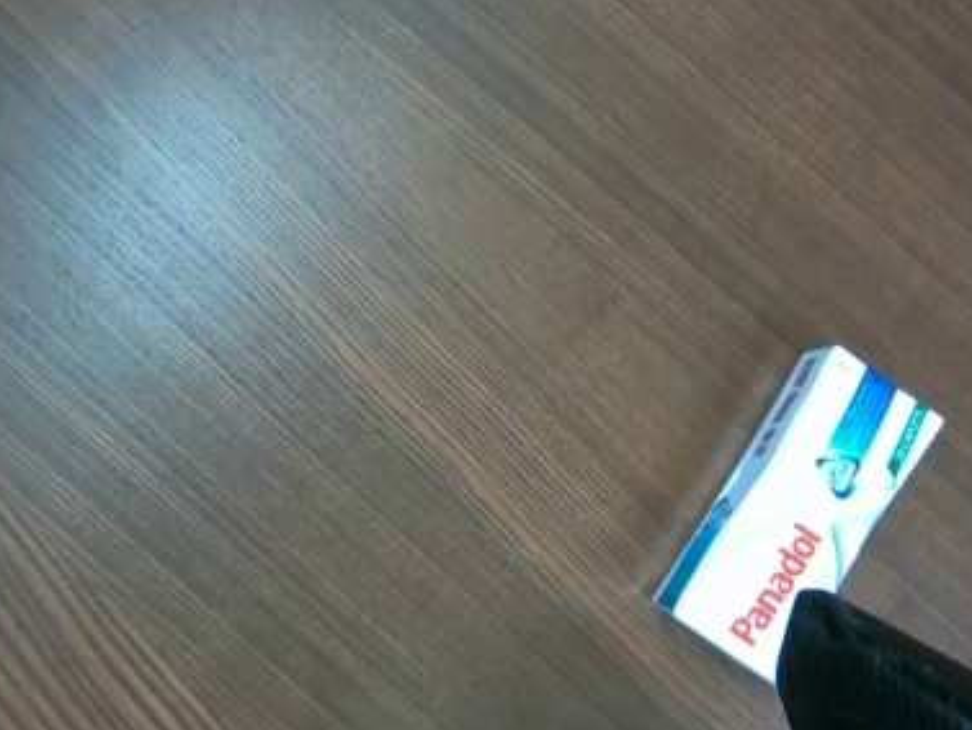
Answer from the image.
I need the length of the white Panadol box at pixel (841, 437).
~11.9cm.
